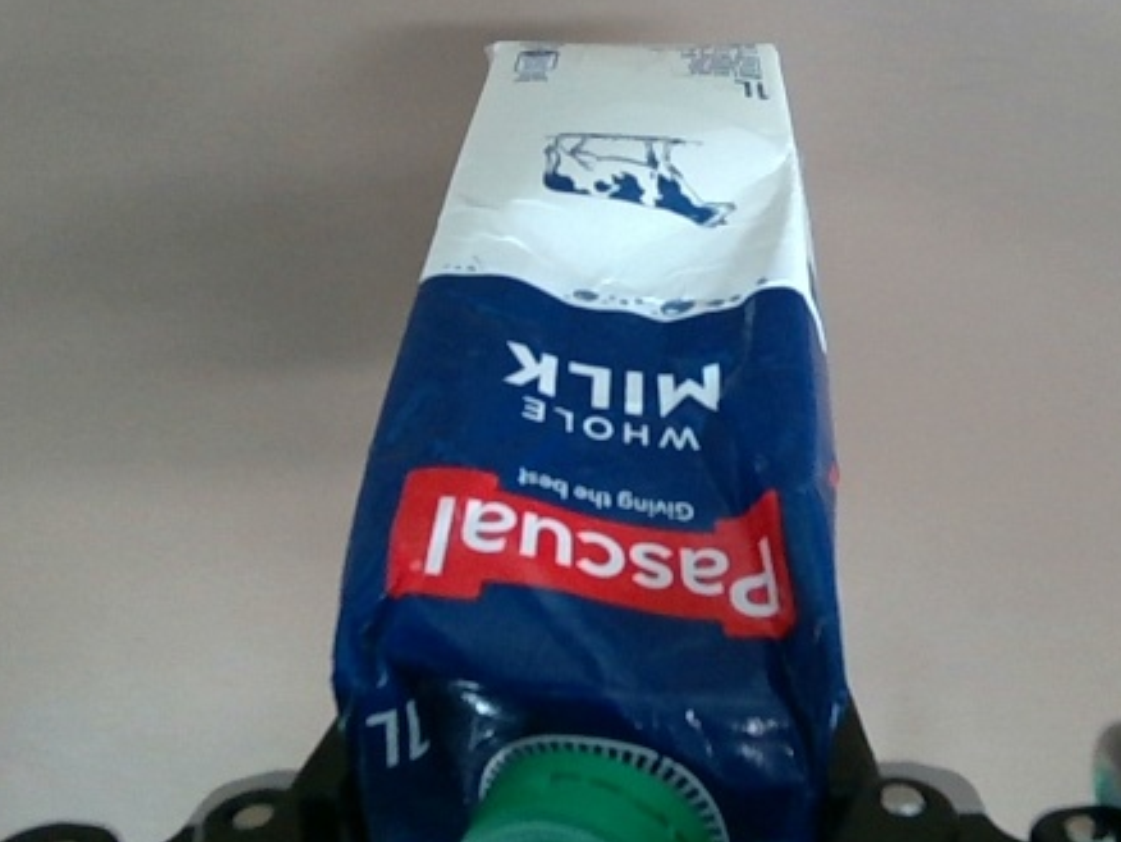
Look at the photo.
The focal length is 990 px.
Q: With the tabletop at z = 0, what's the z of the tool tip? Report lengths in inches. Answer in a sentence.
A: The tips are 11.3 inches up.
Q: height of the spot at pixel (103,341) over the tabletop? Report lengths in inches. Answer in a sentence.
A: It's 0.0 inches up.
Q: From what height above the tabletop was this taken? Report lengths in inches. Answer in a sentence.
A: It's 15.7 inches up.
